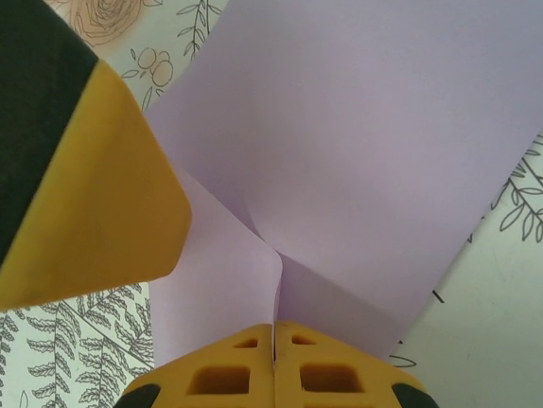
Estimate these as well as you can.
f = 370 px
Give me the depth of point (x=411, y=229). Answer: 9cm or so.
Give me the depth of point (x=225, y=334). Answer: 10cm or so.
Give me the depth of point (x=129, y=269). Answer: 6cm or so.
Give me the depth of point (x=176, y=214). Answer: 8cm or so.
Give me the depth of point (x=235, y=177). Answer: 11cm or so.
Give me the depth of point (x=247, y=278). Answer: 10cm or so.
